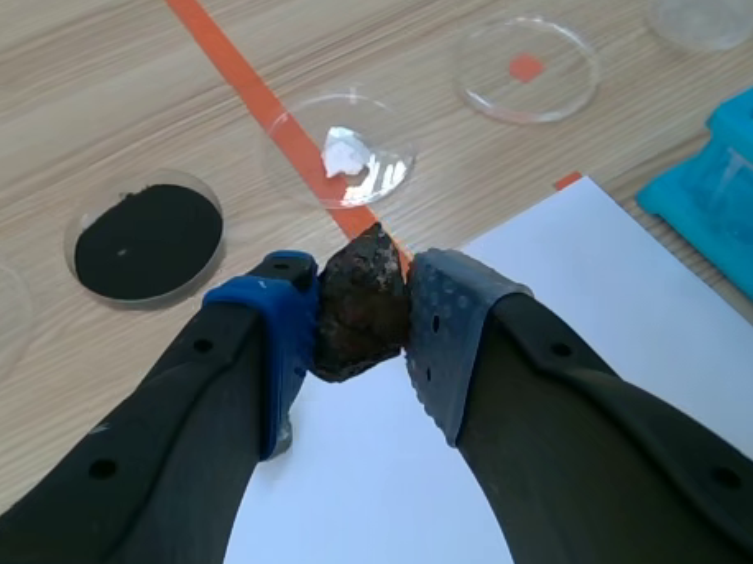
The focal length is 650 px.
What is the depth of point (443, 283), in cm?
11.9
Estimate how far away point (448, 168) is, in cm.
37.0
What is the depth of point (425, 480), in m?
0.279
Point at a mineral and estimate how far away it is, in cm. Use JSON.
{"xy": [360, 328], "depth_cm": 13.3}
